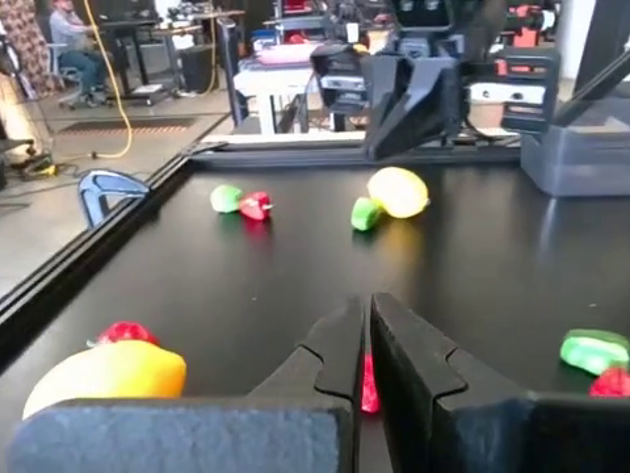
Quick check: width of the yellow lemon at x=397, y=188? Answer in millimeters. 63
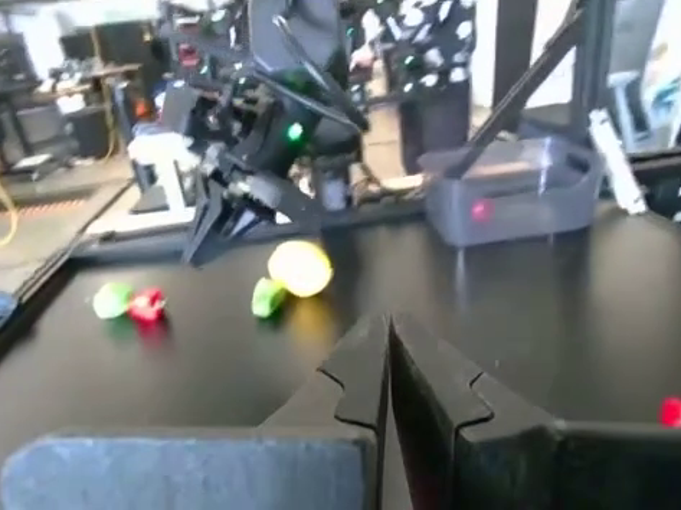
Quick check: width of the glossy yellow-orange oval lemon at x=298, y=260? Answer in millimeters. 64
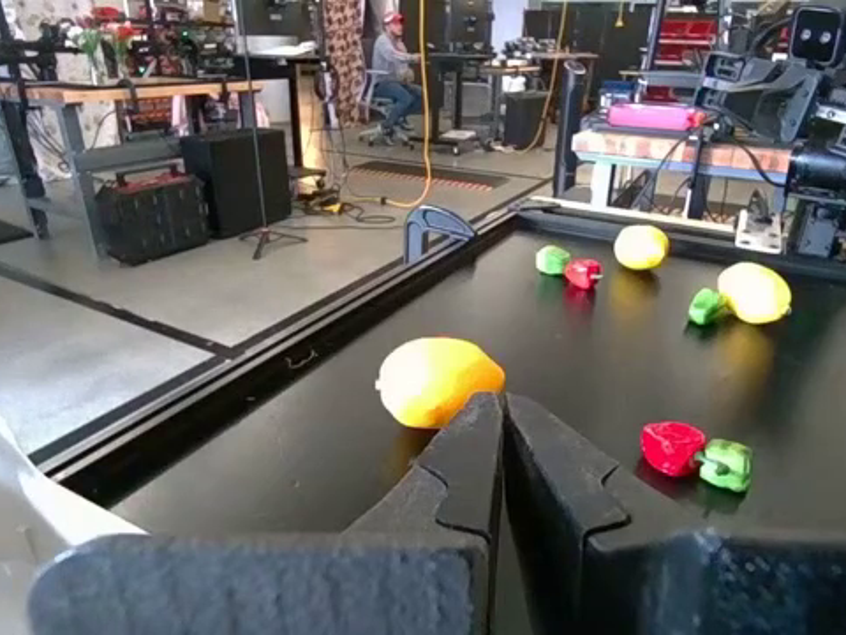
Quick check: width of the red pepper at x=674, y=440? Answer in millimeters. 30
